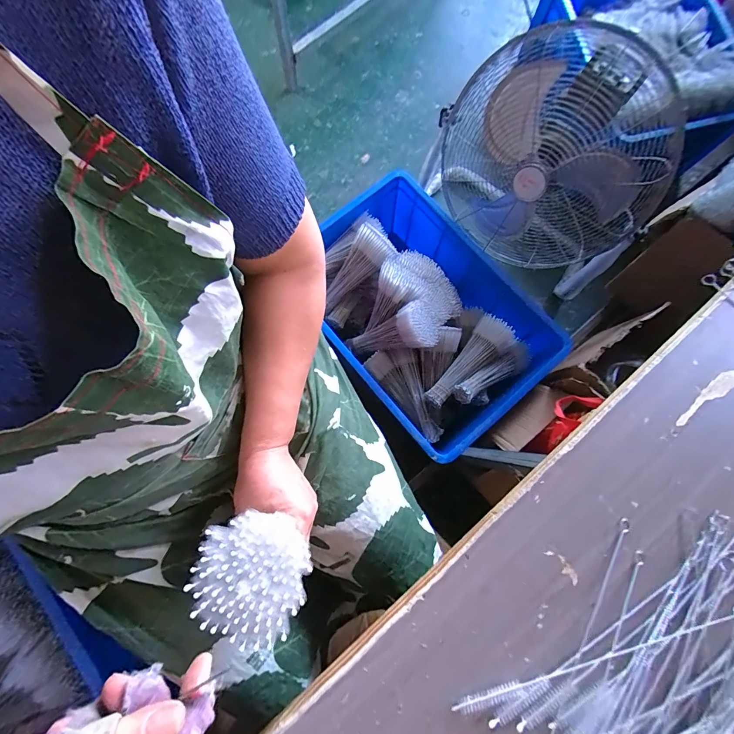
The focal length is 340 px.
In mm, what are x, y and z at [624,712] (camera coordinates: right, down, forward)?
(195, 260, 260)

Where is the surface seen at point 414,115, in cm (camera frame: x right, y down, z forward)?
(17.0, -90.5, 124.1)

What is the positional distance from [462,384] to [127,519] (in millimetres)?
611

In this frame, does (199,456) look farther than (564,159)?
No

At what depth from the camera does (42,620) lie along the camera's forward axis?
0.548m

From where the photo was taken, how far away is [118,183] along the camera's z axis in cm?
14.9

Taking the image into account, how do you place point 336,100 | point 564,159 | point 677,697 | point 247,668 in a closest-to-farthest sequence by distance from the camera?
point 677,697 → point 247,668 → point 564,159 → point 336,100

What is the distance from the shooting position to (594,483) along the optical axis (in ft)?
0.977

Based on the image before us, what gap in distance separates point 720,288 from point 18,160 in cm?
51.3

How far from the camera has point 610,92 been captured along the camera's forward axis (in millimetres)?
609

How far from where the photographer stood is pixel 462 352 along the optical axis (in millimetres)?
791

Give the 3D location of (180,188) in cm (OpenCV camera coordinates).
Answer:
(-9.1, -8.7, 16.8)

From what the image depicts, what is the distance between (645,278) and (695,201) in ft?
0.629

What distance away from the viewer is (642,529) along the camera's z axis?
29.1 cm

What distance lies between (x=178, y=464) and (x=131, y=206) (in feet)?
0.753

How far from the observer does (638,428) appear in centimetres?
30.8

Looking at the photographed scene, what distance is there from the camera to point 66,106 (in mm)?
125

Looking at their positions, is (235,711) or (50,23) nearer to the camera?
(50,23)

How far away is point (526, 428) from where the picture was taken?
735mm

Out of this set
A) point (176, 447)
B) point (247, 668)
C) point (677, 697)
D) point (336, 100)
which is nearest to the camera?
point (176, 447)

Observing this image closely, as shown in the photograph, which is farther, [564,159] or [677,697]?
[564,159]

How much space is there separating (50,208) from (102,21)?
0.235 ft

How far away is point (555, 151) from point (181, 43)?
790mm
